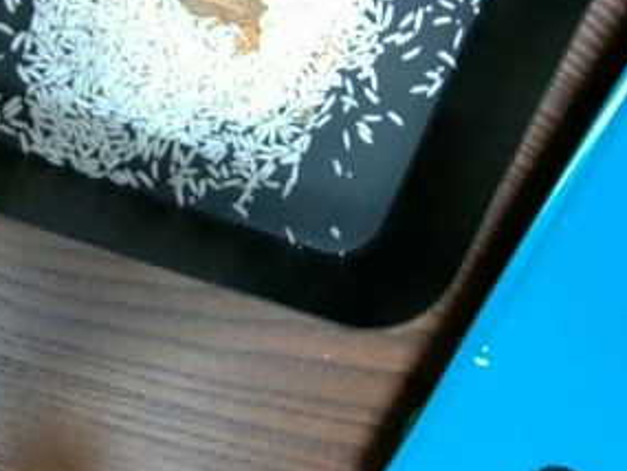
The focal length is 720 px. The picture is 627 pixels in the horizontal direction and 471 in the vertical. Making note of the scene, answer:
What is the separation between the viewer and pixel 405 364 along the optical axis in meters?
0.269

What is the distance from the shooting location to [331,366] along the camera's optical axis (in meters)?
0.263

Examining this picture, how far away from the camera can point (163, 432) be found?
0.847ft

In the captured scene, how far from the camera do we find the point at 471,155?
8.73 inches

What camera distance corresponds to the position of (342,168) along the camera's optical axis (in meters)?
0.238

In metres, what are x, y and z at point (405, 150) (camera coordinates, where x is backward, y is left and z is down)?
(-0.241, -0.029, -0.027)

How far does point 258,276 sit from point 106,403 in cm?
8.0

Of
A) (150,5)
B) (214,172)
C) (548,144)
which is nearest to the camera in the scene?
(150,5)

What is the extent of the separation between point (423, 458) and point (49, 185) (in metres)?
0.172

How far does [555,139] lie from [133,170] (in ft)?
0.456

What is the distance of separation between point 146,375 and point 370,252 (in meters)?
0.090

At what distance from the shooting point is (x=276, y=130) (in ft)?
0.750

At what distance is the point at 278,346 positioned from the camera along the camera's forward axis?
0.256 meters

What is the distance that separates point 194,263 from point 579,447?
0.569 feet

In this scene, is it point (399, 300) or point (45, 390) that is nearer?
point (399, 300)

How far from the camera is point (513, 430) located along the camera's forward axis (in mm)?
284

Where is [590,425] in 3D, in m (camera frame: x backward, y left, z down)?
(-0.290, -0.102, 0.072)

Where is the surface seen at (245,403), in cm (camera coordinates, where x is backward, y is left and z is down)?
(-26.1, 2.5, 6.2)

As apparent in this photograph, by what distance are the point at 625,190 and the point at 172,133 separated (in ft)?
0.503

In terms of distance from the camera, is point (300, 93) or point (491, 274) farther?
point (491, 274)

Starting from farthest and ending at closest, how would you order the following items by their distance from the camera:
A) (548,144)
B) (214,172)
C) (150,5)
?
(548,144)
(214,172)
(150,5)

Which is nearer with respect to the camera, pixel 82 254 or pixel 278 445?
pixel 82 254

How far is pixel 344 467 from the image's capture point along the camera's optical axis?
27.8cm
